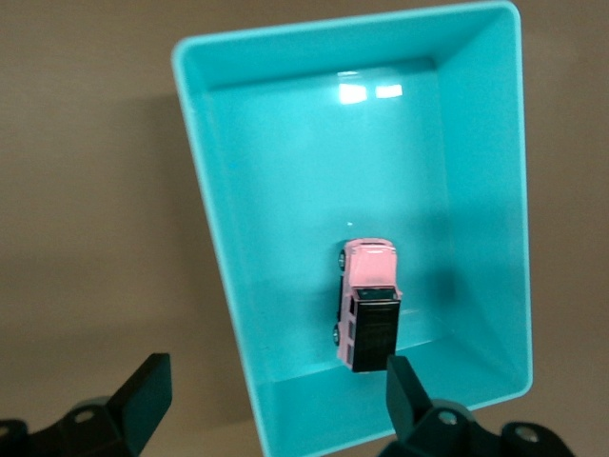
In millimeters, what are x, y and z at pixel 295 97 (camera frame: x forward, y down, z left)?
(336, -121, 11)

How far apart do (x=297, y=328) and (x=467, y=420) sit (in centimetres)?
28.6

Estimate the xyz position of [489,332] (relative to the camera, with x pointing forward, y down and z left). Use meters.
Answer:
(0.360, 0.101, -0.179)

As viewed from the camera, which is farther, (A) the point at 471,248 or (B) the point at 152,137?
(A) the point at 471,248

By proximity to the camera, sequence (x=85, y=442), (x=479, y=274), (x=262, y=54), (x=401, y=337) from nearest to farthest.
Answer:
1. (x=85, y=442)
2. (x=262, y=54)
3. (x=479, y=274)
4. (x=401, y=337)

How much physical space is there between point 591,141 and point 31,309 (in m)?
0.589

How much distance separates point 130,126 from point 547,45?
41.3 centimetres

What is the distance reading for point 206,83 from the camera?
29.1 cm

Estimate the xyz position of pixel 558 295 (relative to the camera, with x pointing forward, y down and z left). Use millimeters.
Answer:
(428, 77, -295)

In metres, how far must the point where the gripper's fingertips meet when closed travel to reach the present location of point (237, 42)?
0.176

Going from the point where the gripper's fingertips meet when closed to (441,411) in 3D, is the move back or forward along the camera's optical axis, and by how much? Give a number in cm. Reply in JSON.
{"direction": "back", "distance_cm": 5.6}

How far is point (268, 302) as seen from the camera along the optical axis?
368mm

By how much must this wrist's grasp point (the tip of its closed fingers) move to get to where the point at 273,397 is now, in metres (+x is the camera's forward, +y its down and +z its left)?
(0.197, 0.105, 0.022)

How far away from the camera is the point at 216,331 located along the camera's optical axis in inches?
14.32

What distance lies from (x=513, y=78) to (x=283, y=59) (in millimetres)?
168

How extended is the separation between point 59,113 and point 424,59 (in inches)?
12.82

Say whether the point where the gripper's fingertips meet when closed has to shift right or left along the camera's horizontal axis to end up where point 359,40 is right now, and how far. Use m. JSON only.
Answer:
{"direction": "right", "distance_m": 0.046}

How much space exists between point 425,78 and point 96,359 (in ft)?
1.357

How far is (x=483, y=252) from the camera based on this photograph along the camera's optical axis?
0.347m

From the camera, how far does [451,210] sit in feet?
1.256

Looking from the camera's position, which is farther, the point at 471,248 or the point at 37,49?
the point at 471,248

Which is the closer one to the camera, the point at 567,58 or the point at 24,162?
the point at 24,162

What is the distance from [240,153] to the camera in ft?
1.096

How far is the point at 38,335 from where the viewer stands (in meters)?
0.334

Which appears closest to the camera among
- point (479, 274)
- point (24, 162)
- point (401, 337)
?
point (24, 162)

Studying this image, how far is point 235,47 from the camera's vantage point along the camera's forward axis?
217 mm

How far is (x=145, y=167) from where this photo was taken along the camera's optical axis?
0.325 metres
